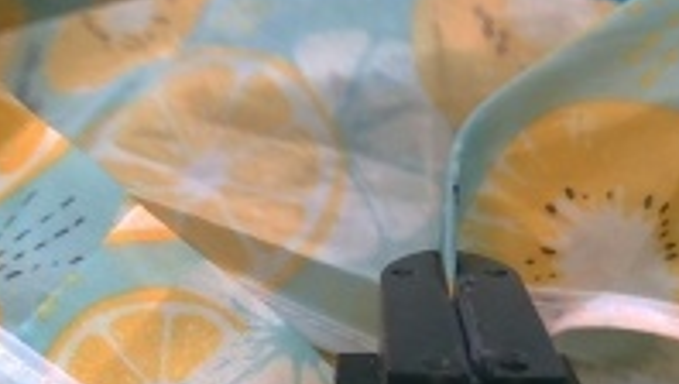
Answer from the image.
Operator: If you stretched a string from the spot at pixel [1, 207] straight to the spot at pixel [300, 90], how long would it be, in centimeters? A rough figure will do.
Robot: Around 6 centimeters, point to point.
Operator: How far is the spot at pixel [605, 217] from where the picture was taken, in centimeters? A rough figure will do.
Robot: The spot at pixel [605, 217] sits about 13 centimeters away.
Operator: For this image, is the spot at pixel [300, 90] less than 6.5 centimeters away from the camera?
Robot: No.
